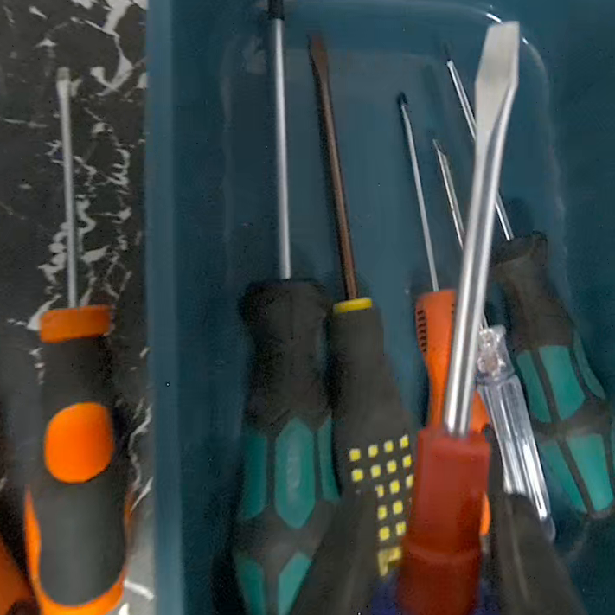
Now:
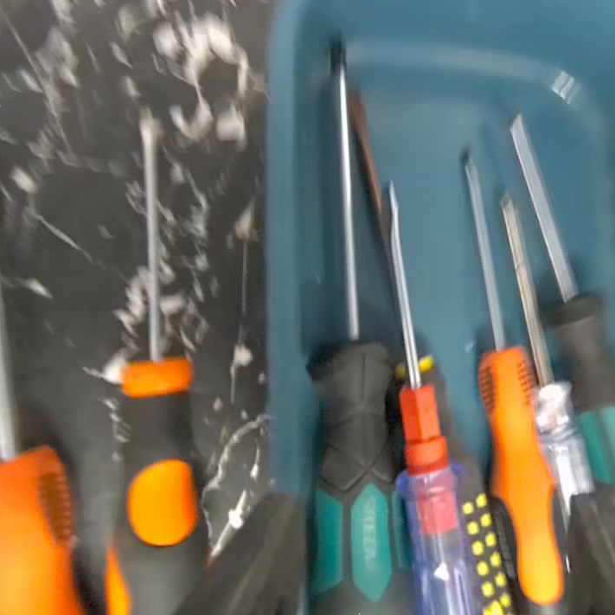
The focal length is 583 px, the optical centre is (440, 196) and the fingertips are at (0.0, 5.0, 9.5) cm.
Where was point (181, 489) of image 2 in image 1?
[96, 429]
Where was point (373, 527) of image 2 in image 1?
[297, 459]
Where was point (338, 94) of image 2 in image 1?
[274, 43]
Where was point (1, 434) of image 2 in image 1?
out of view
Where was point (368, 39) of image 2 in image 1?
out of view
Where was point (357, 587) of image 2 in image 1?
[279, 516]
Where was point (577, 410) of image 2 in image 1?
[514, 351]
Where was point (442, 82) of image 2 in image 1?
[379, 27]
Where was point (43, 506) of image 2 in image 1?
out of view
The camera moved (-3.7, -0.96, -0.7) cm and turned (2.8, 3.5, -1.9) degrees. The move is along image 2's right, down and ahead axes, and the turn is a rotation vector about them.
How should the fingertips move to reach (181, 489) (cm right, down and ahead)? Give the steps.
In image 1: (96, 429)
Lens distortion: small
Without the rotation = (96, 429) rotated by (-2.8, -3.5, 1.9) degrees = (29, 460)
Disparity in x = 29 − 181 = -152 px
Pixels from centre = 29 − 440 = -411 px
Depth = (focal length × move right − pixels from centre × move ahead) / disparity = (583 × (-3.7) − (-411) × (-0.7)) / (-152) = (-2157.1 − 287.7) / (-152) = -2444.8 / (-152) = 16.1 cm
Right of the camera ≈ -7.2 cm
Down from the camera ≈ 7.6 cm
Offset = (right, down, depth) − fingertips = (-7.2, 7.6, 16.1) − (0.0, 5.0, 9.5) = (-7.2, 2.6, 6.6) cm
Between the fingers? no
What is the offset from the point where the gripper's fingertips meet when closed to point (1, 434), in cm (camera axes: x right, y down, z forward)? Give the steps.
In image 1: out of view, so can't triangulate
Depth ≈ 15.9 cm
Right of the camera ≈ -12.0 cm
Down from the camera ≈ 6.1 cm
Offset = (right, down, depth) − fingertips = (-12.0, 6.1, 15.9) − (0.0, 5.0, 9.5) = (-12.0, 1.1, 6.4) cm
Between the fingers? no
